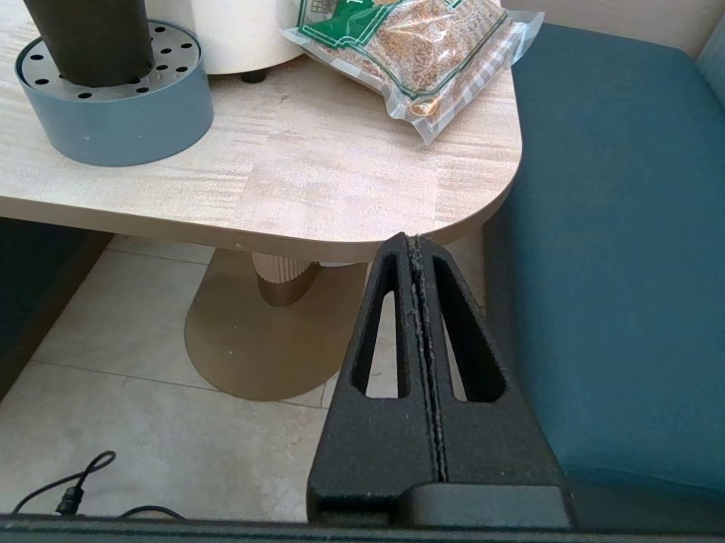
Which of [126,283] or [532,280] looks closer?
[532,280]

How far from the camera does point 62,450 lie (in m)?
0.871

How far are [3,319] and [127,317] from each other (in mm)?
232

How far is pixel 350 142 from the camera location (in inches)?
13.94

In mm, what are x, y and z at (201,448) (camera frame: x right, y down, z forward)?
(-295, 324, 882)

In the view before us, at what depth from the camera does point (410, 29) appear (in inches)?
14.27

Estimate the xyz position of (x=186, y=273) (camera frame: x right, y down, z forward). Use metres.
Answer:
(-0.412, 0.006, 1.138)

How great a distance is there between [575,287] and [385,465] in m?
0.675

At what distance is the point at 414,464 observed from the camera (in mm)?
73

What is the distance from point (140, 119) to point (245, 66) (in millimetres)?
117

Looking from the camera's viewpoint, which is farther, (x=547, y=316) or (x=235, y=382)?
(x=235, y=382)

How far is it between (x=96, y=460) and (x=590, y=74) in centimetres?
127.2

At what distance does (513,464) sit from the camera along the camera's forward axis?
0.234 ft

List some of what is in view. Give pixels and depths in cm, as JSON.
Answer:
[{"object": "cup", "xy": [93, 37], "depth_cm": 29.2}]

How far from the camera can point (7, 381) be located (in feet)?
2.991

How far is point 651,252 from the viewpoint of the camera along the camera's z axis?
730 mm

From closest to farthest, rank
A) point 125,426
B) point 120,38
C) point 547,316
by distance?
point 120,38, point 547,316, point 125,426

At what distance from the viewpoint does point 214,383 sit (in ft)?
3.150
